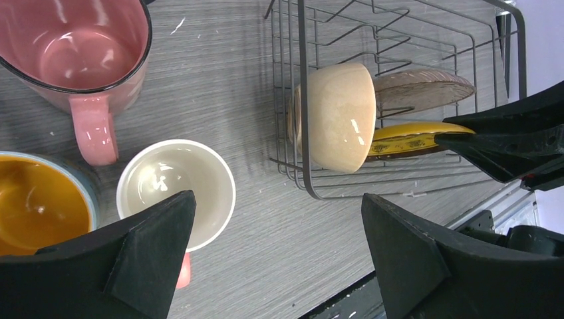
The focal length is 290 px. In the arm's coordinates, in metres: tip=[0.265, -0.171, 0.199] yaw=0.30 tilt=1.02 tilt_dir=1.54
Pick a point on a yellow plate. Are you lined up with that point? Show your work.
Yellow plate: at (412, 133)
Going straight down, the gripper lands at: (224, 189)
Error right in the picture ≈ 0.177 m
Error up in the picture ≈ 0.054 m
Picture right, in the arm's axes = (cos(yaw), sin(yaw)) = (cos(0.30), sin(0.30)) = (0.955, 0.296)
Picture up, in the arm's axes = (-sin(yaw), cos(yaw)) = (-0.296, 0.955)
Move = error right * picture right + error up * picture up = 0.177 * (0.955, 0.296) + 0.054 * (-0.296, 0.955) = (0.153, 0.104) m
Target = tip + move = (0.265, -0.171) + (0.153, 0.104) = (0.418, -0.067) m
Distance to move = sqrt(0.153^2 + 0.104^2) = 0.185 m
Lined up (within 0.02 m)? 0.185 >= 0.02, so no
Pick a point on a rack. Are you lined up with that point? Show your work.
Rack: at (384, 34)
Going straight down, the gripper lands at: (224, 189)
Error right in the picture ≈ 0.283 m
Error up in the picture ≈ 0.237 m
Picture right, in the arm's axes = (cos(yaw), sin(yaw)) = (cos(0.30), sin(0.30)) = (0.955, 0.296)
Picture up, in the arm's axes = (-sin(yaw), cos(yaw)) = (-0.296, 0.955)
Move = error right * picture right + error up * picture up = 0.283 * (0.955, 0.296) + 0.237 * (-0.296, 0.955) = (0.200, 0.310) m
Target = tip + move = (0.265, -0.171) + (0.200, 0.310) = (0.465, 0.139) m
Distance to move = sqrt(0.200^2 + 0.310^2) = 0.369 m
Lined up (within 0.02 m)? 0.369 >= 0.02, so no
